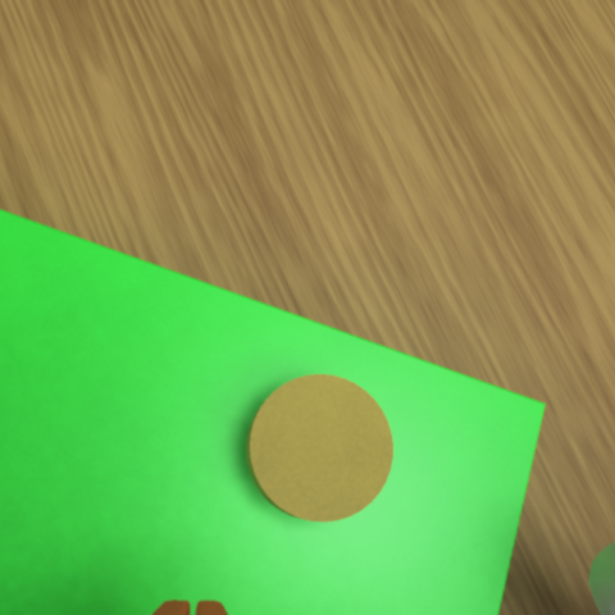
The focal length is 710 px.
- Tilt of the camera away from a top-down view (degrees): 17
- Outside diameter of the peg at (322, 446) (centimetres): 2.9
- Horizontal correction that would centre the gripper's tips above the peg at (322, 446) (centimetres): 3.5
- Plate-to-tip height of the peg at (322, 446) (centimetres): 1.1
